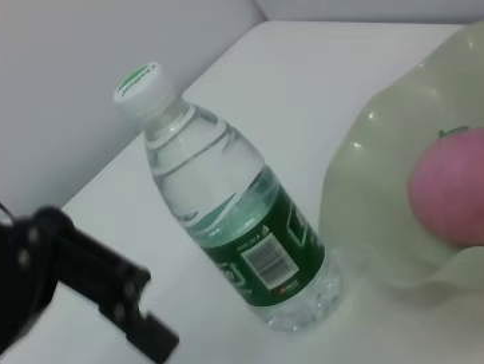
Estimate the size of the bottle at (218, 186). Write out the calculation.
Physical span ~ 17.9 cm
Endpoints: (135, 72), (316, 321)
Span in pixels = sqrt((316 - 135)**2 + (321 - 72)**2) = 308 px
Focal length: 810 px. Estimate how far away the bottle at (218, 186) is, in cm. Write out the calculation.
Depth = focal length * physical span / span in pixels = 810 * 17.9 / 308 = 47.1 cm
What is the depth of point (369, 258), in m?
0.419
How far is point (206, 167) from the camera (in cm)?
43.1
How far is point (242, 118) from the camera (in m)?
0.746
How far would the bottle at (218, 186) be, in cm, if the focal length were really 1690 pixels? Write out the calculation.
Depth = focal length * physical span / span in pixels = 1690 * 17.9 / 308 = 98.2 cm
